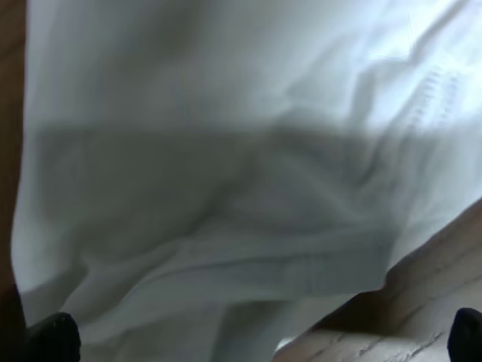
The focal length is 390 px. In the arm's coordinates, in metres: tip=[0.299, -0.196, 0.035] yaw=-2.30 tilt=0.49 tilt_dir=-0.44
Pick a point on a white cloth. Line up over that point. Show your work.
White cloth: at (278, 119)
Spot straight below the gripper: (271, 291)
Gap right in the image ≈ 0.002 m
Gap up in the image ≈ 0.059 m
Image right, in the arm's axes = (cos(yaw), sin(yaw)) = (cos(-2.30), sin(-2.30)) = (-0.666, -0.746)
Image up, in the arm's axes = (-sin(yaw), cos(yaw)) = (0.746, -0.666)
Move = gap right · image right + gap up · image up = 0.002 · (-0.666, -0.746) + 0.059 · (0.746, -0.666) = (0.043, -0.041) m
Target = tip + move = (0.299, -0.196) + (0.043, -0.041) = (0.342, -0.237) m
Length of the move = √(0.043² + (-0.041)²) = 0.059 m
Lined up before moving (within 0.02 m)? 0.059 ≥ 0.02, so no
